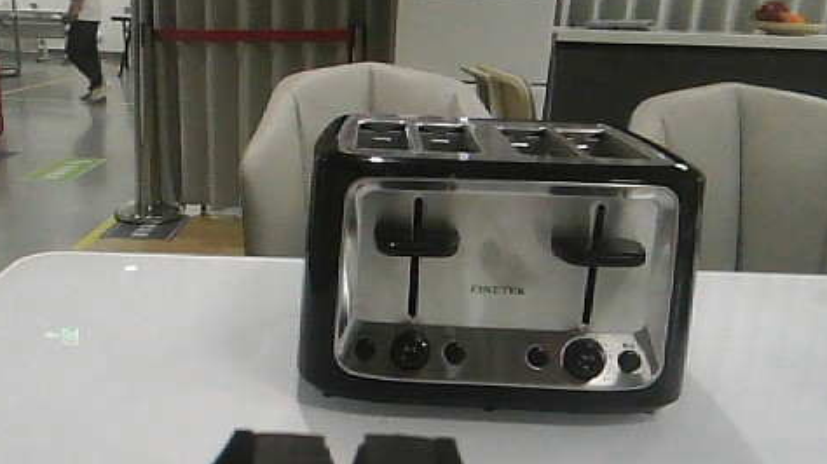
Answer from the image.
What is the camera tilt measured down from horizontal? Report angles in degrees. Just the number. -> 14
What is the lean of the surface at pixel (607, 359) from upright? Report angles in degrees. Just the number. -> 19
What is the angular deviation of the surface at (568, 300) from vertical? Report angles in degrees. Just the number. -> 0
